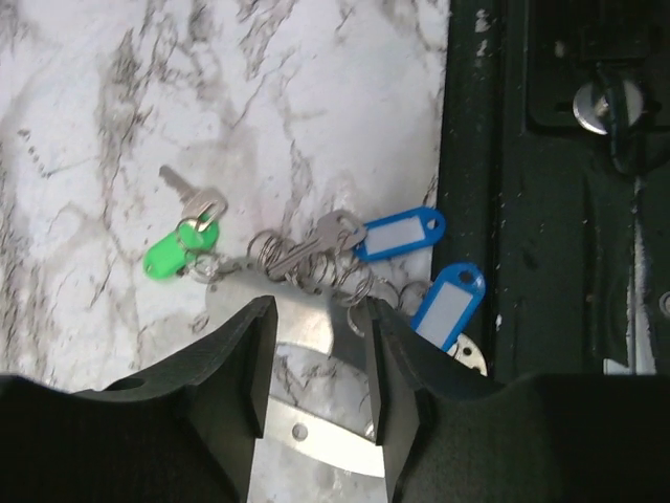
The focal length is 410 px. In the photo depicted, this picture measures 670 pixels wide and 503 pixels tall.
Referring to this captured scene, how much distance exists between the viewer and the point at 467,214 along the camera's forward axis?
0.212 meters

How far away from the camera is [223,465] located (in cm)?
8.6

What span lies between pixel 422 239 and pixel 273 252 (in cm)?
8.0

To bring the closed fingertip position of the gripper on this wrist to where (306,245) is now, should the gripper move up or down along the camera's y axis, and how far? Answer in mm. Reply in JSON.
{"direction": "up", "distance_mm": 25}

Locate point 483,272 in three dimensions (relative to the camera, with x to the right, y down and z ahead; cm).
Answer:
(7.3, 0.8, 20.6)

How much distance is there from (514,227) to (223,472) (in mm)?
174

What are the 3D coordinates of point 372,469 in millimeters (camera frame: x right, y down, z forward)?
(16, 103, 198)

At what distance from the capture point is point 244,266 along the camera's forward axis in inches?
8.96

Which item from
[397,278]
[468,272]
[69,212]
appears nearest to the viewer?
[468,272]

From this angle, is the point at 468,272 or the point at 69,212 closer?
the point at 468,272

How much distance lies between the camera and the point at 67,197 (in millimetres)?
260

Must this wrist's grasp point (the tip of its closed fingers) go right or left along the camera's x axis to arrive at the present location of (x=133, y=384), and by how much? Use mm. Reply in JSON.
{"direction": "left", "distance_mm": 30}

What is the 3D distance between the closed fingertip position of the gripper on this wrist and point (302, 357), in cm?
7.4

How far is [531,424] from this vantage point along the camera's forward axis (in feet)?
0.113

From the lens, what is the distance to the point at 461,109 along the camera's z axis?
0.221m

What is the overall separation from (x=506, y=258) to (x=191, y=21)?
0.243 metres

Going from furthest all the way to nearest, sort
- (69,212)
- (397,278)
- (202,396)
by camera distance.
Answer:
(69,212) → (397,278) → (202,396)

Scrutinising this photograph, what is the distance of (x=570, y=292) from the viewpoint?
0.637 ft

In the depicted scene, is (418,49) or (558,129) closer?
(558,129)

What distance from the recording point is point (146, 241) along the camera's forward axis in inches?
9.59

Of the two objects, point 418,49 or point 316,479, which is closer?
point 316,479

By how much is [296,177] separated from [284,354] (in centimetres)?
9.7

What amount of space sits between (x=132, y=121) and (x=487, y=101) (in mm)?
215

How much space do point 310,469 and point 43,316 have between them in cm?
18.7

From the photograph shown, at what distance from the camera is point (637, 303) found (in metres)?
0.185

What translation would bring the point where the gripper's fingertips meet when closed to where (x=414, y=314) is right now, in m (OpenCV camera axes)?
(0.044, 0.010, 0.056)

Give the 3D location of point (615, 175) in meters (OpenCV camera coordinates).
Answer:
(0.134, -0.039, 0.196)
